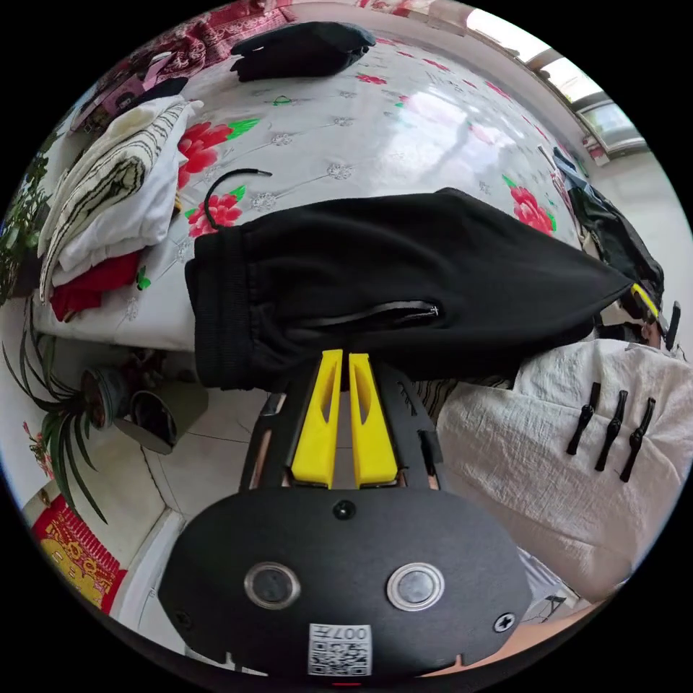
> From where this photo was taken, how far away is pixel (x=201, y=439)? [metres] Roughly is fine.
1.00 m
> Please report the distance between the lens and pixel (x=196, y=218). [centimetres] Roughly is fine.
19 cm
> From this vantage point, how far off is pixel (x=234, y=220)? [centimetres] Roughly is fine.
20 cm
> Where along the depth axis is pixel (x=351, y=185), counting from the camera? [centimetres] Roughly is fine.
23 cm
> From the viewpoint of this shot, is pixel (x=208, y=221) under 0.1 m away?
No
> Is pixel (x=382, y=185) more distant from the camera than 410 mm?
No
